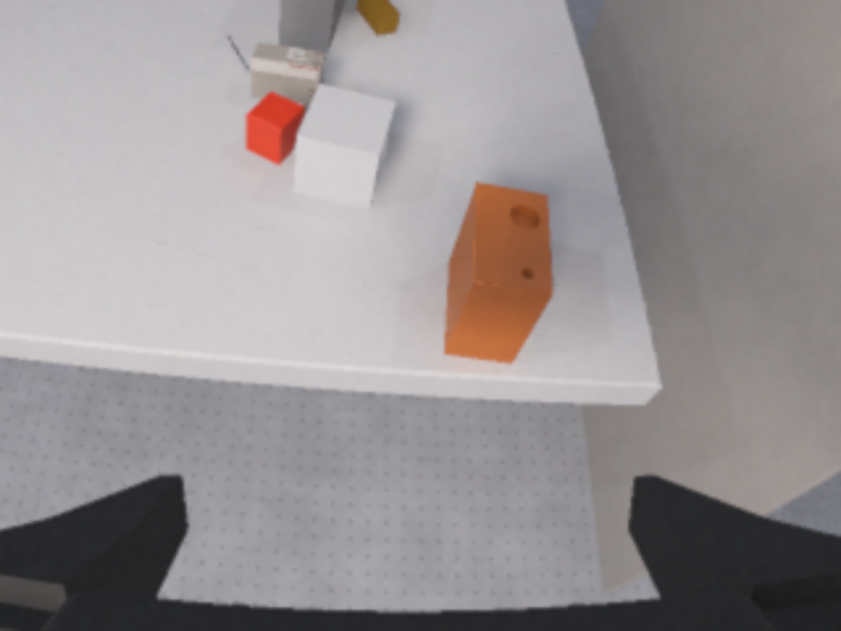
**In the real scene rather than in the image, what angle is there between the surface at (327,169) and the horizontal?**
90 deg

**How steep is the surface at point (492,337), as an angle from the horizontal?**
90 deg

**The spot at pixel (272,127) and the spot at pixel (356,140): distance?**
62 millimeters

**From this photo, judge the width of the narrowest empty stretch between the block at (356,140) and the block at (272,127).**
7 millimeters

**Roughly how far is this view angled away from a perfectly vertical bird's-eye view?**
33 deg

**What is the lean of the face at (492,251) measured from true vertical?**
90 deg

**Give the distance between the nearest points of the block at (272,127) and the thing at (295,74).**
26 millimeters

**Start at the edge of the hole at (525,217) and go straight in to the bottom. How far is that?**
7 millimeters

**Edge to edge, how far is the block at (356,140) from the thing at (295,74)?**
33 millimeters

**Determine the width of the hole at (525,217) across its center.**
17 millimeters

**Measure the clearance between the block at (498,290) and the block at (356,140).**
63 millimeters

